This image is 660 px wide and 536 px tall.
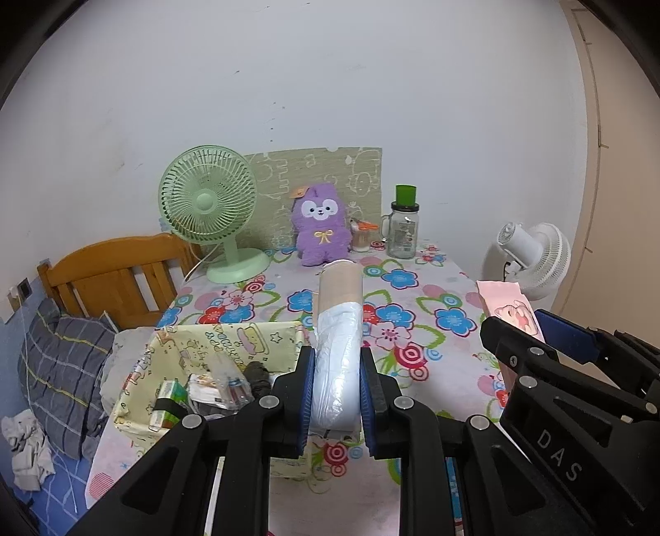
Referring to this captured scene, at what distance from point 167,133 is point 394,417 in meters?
0.812

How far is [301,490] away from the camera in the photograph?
199mm

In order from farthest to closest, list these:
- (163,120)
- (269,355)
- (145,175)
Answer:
(145,175)
(163,120)
(269,355)

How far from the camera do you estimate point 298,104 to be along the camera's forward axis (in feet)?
1.761

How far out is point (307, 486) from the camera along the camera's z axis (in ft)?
0.667

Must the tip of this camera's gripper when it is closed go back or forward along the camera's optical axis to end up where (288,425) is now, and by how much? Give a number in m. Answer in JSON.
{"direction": "back", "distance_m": 0.060}

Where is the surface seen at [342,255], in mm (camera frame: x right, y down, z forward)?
(26, -81, 626)

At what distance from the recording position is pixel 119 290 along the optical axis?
69.0cm

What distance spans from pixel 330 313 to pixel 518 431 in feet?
0.328

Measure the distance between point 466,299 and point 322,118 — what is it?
57.1cm

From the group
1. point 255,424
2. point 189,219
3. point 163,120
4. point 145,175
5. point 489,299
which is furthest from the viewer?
point 145,175

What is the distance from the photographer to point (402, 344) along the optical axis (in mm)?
381

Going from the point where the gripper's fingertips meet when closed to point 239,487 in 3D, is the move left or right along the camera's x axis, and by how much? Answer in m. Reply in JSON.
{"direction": "left", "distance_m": 0.021}

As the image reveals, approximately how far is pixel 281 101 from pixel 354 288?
64.3cm

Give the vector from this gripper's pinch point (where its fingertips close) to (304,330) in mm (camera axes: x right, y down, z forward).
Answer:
(-31, 13, 153)

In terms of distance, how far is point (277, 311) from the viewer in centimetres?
47.0

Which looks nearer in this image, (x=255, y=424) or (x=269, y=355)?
(x=255, y=424)

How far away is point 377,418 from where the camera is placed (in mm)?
72

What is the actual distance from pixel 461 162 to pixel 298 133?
506mm

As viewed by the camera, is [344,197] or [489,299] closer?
[489,299]

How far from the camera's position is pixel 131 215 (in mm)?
600

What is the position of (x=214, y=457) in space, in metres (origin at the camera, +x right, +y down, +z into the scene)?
(-0.038, 0.054, 0.062)

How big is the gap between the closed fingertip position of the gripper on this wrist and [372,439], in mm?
65

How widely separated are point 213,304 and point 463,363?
484 mm

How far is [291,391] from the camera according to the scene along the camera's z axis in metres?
0.085

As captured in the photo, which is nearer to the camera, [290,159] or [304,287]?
[304,287]

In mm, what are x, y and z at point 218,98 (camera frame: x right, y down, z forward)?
(-308, -510, 489)
